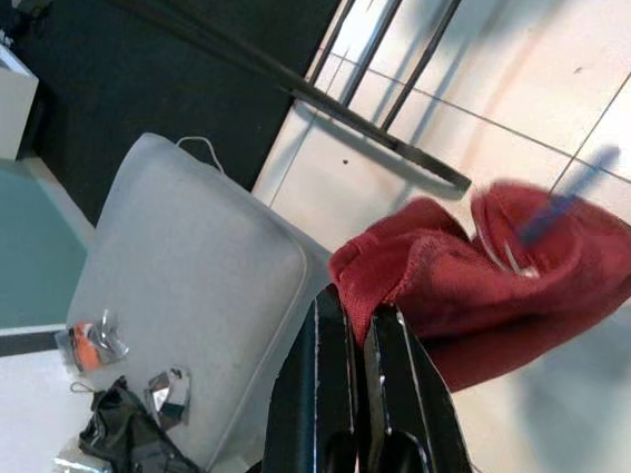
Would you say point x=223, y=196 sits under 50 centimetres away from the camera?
no

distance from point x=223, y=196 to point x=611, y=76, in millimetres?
They're about 725 millimetres apart.

